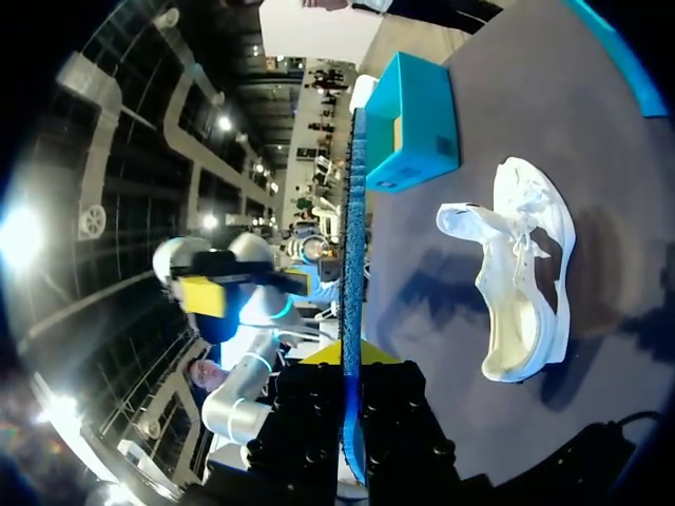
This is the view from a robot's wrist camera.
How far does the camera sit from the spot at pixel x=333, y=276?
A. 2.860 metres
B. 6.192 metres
A. 2.860 metres
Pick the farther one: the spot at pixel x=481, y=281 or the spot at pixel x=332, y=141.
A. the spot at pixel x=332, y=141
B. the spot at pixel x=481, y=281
A. the spot at pixel x=332, y=141
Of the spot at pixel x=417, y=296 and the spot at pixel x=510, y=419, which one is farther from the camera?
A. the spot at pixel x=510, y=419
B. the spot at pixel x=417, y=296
B. the spot at pixel x=417, y=296
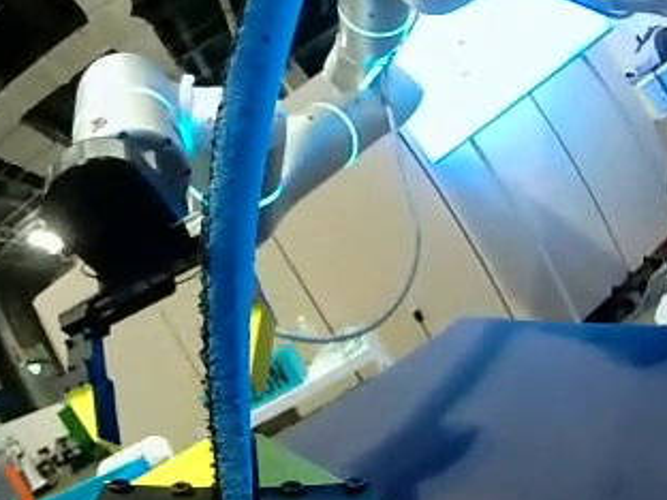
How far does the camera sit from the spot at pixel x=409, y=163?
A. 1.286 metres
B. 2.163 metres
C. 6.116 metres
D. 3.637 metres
B. 2.163 metres
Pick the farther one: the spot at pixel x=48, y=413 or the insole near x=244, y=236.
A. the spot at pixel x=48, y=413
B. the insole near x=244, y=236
A. the spot at pixel x=48, y=413
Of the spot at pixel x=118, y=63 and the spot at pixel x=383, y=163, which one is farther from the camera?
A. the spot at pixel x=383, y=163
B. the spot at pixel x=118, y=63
A. the spot at pixel x=383, y=163
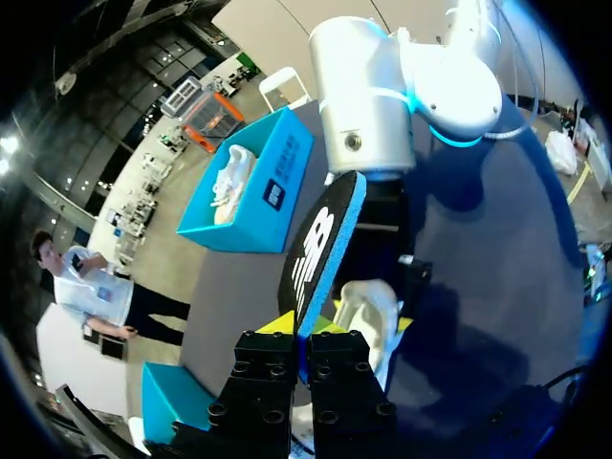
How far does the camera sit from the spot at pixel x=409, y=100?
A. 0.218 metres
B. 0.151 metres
B. 0.151 metres
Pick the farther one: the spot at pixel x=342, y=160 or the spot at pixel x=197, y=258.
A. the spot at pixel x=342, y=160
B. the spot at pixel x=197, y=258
B. the spot at pixel x=197, y=258
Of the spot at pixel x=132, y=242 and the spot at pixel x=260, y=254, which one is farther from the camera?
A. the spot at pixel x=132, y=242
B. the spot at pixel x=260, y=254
A. the spot at pixel x=132, y=242
